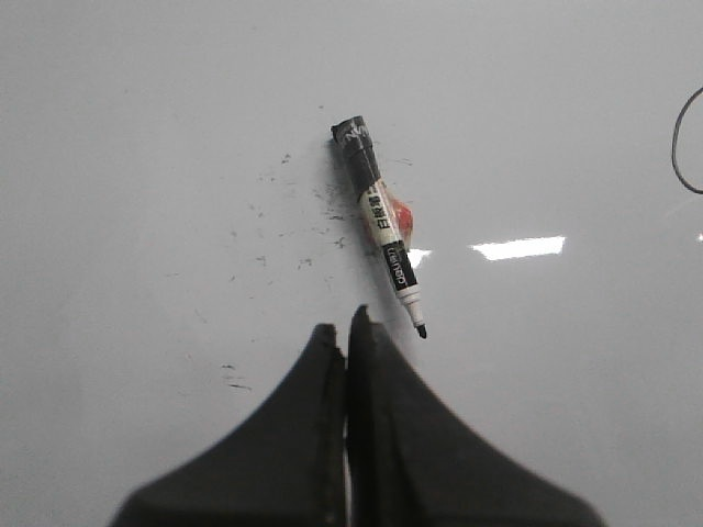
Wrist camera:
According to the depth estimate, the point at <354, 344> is 11.9 cm from the camera.
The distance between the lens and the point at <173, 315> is 33.8 cm.
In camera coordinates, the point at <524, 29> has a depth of 35.9 cm.
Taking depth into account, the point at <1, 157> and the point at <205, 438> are 22.0 cm apart.
